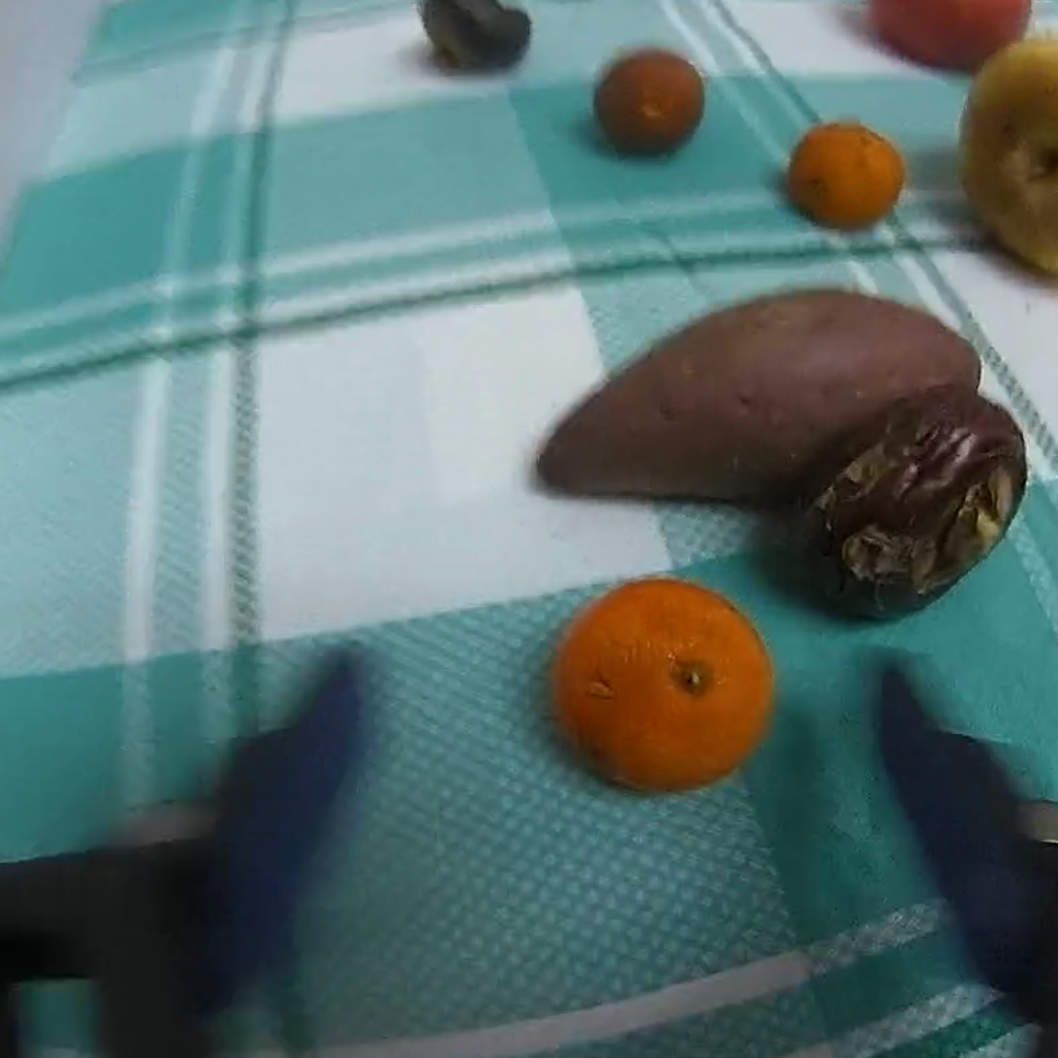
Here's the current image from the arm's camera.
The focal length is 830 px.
Input: Suppose the picture is rotated 270 degrees counterclockwise. Is the dark wrinkled fruit at column 913, row 520 then in the top or bottom half?
A) bottom
B) top
Output: A
Input: A scanner reads this picture one horizontal line at a time, beginning with the top line. Which of the small orange at column 660, row 684 or the purple sweet potato at column 758, row 395 does it reach first?
A) the small orange
B) the purple sweet potato
Output: B
Input: Suppose you trimmed away the right half of the picture. Would most of the dark wrinkled fruit at column 913, row 520 remain?
A) no
B) yes
Output: A
Input: Which side, right or left, should the arm veer to avoid clipping the purple sweet potato at column 758, row 395?
A) right
B) left
Output: B
